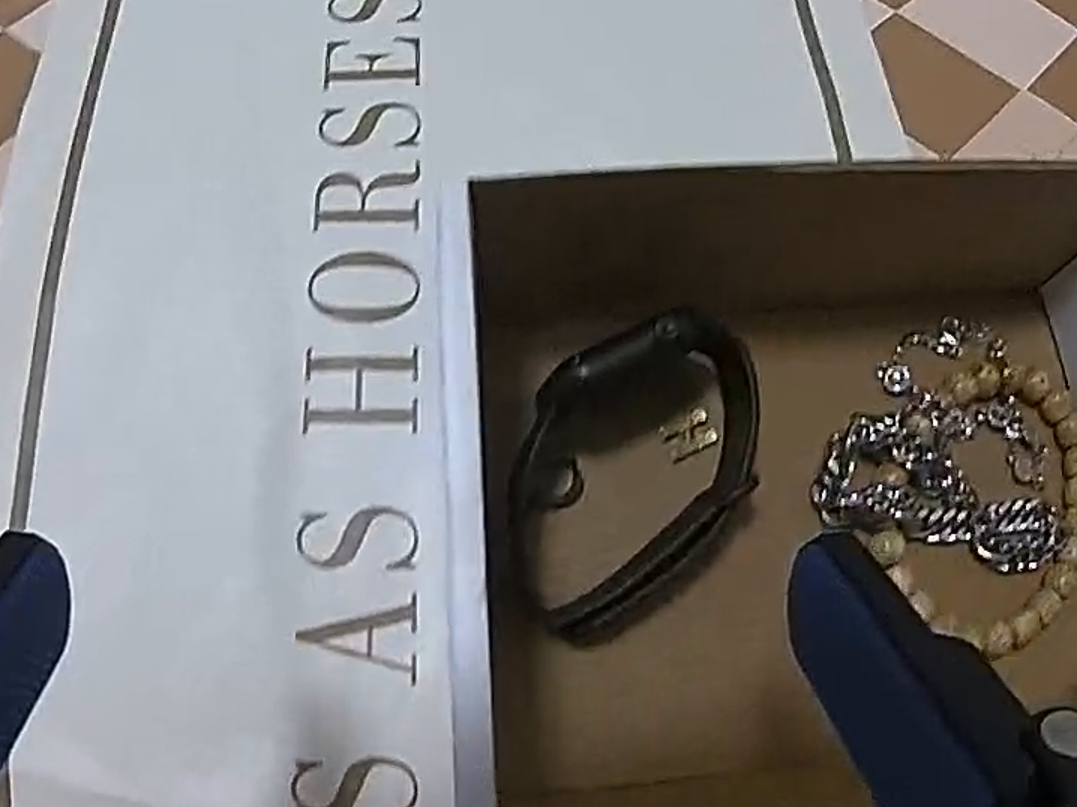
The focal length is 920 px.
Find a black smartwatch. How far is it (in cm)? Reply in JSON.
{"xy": [545, 479], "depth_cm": 21.5}
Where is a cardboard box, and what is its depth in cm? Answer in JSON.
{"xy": [678, 737], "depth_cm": 18.8}
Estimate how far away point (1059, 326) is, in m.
0.217
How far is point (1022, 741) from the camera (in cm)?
6.4
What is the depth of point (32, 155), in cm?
26.4
